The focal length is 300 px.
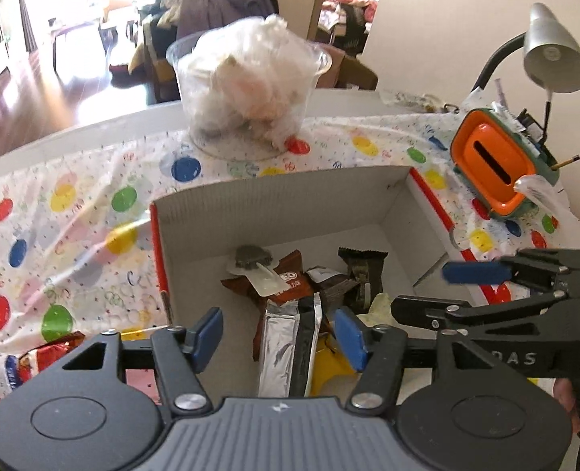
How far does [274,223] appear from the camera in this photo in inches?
12.63

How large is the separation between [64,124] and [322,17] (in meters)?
2.85

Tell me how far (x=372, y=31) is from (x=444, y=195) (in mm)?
902

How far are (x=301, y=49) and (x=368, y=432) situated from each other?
42.3cm

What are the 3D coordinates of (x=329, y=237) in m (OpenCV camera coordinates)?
(0.049, 0.003, 0.370)

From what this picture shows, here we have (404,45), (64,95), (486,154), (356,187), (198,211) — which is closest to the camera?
(198,211)

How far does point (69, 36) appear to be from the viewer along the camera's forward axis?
2.06 metres

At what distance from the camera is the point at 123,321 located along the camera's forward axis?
26.9cm

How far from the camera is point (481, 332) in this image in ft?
0.36

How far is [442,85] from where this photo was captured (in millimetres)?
783

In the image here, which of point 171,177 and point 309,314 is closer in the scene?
point 309,314

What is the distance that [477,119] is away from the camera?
1.412 ft

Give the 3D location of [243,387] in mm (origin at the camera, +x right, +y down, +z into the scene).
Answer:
(-43, 144, 255)

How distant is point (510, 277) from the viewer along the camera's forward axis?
0.539ft

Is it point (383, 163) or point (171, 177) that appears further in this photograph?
point (383, 163)

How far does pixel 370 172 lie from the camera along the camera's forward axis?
30.7 centimetres

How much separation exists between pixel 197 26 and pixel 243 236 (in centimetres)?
161.8

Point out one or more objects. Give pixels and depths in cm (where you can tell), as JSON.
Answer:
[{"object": "silver pack", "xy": [283, 347], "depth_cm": 23.1}, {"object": "clear-wrapped grey lolly", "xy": [255, 261]}, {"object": "red snack pack", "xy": [46, 355], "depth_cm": 20.0}, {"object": "white cardboard box", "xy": [283, 199], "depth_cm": 29.7}, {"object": "grey lamp", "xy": [556, 63]}, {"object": "balloon-print cloth", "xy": [62, 215], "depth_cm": 32.7}]
